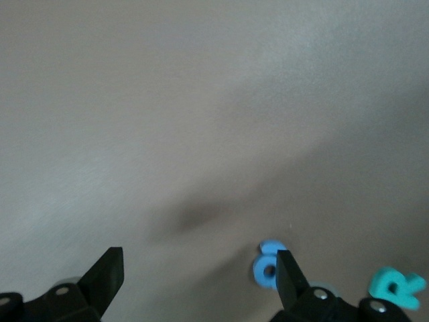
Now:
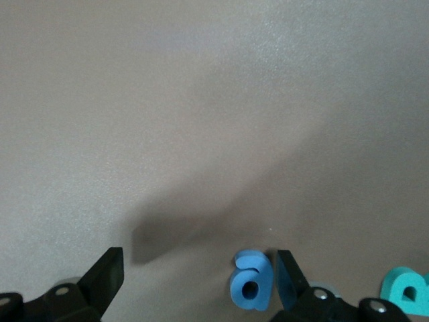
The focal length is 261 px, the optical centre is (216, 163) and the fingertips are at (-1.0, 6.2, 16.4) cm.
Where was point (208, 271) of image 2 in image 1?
[234, 253]
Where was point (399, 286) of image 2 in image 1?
[385, 281]
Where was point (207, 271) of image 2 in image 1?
[233, 253]
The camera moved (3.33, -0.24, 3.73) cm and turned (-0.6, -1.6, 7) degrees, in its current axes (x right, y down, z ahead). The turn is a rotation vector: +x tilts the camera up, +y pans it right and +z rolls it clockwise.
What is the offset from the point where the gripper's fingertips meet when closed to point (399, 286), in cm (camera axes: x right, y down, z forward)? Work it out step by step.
Same point in image 1: (385, 281)
Lens distortion: small
Without the rotation = (385, 281) rotated by (0.6, 1.6, -7) degrees = (408, 258)
Parallax in y = 258 − 286 = -28 px
Pixels from centre = 258 − 163 = 95 px
Depth = (focal length × move down − pixels from centre × move ahead) / parallax = (261 × (-0.24) − 95 × 3.73) / (-28) = (-62.64 − 354.35) / (-28) = -416.99 / (-28) = 14.9 cm
Right of the camera ≈ 10.6 cm
Down from the camera ≈ 7.1 cm
From the fingertips = (right, down, depth) − fingertips = (10.6, 7.1, 14.9) − (-1.0, 6.2, 16.4) = (11.6, 0.9, -1.5) cm
Between the fingers? no
